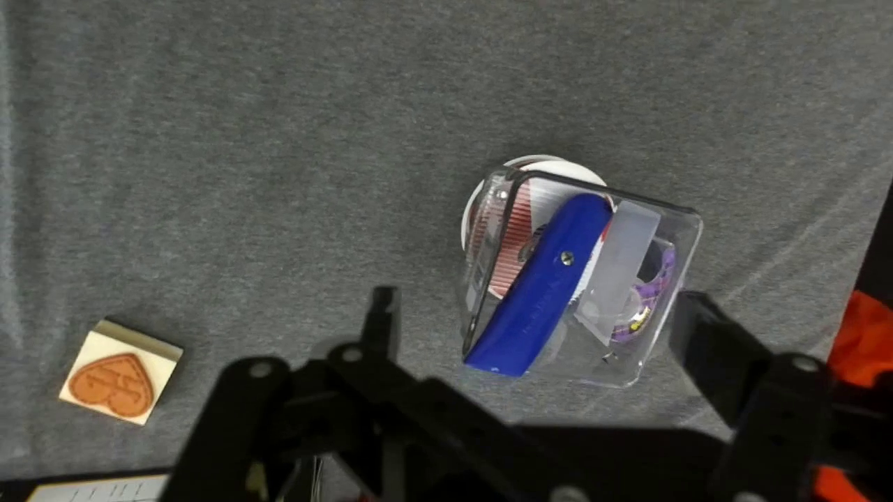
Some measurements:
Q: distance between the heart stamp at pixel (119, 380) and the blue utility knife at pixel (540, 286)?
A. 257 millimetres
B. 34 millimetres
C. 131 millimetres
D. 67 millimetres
A
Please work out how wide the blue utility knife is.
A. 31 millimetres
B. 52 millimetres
A
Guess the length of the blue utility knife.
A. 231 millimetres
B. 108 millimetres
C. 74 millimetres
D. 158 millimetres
B
